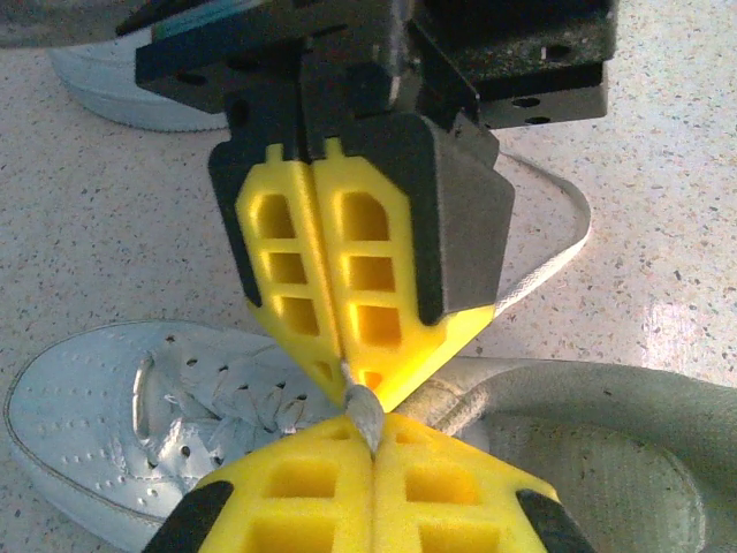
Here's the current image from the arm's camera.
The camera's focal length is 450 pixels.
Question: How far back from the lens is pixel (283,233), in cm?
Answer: Approximately 10.2 cm

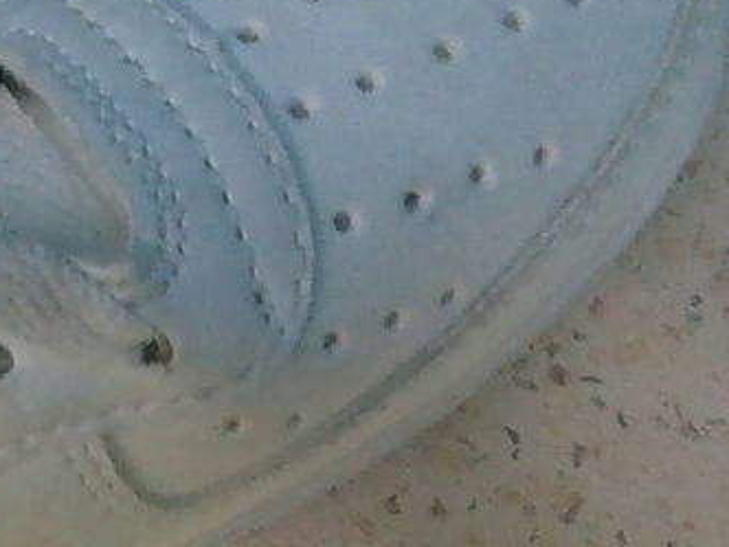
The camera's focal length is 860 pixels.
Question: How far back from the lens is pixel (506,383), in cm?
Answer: Approximately 13.8 cm

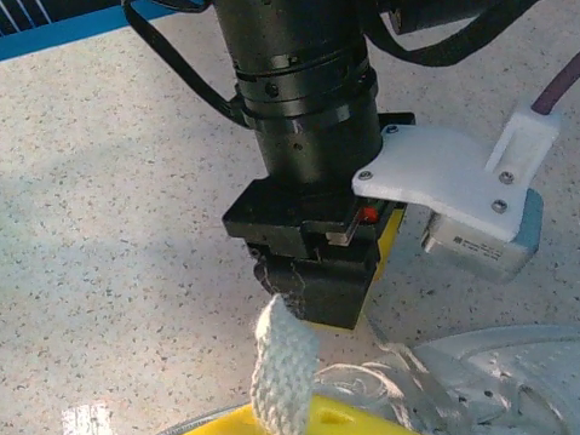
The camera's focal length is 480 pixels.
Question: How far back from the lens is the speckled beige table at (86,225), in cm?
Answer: Approximately 37.0 cm

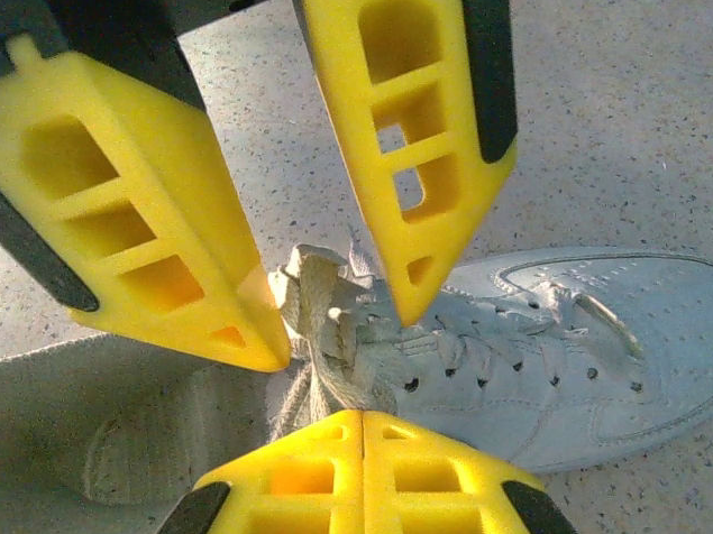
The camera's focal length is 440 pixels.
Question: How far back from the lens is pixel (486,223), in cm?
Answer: Approximately 25.0 cm

